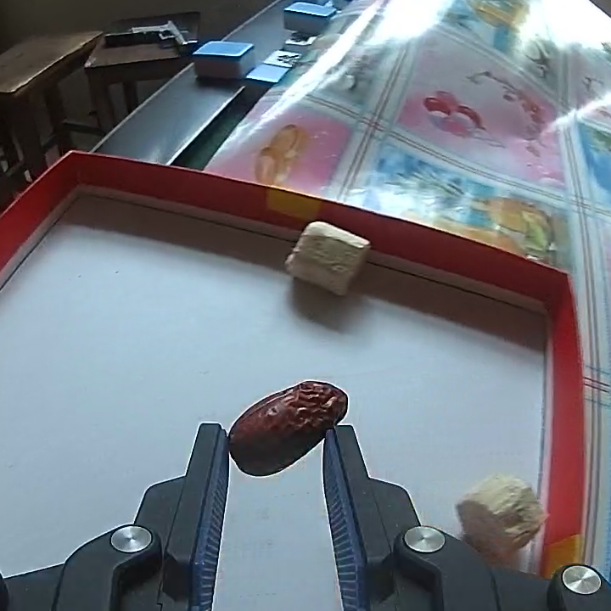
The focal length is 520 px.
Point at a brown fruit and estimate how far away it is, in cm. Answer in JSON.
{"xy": [290, 421], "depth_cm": 12.0}
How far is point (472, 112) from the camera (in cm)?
33.8
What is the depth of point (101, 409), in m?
0.191
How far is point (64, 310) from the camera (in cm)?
22.2
